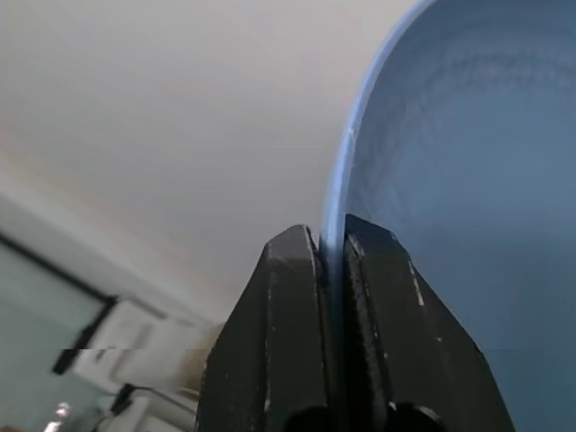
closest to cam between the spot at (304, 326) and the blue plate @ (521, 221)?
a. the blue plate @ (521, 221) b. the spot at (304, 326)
b
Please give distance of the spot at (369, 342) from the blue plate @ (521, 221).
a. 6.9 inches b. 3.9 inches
b
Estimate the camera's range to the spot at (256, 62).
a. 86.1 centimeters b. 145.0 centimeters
a
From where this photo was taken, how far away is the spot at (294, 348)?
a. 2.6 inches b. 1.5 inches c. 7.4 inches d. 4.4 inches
a
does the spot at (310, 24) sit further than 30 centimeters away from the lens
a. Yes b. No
a
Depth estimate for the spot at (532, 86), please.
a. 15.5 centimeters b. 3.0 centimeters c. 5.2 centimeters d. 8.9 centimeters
a
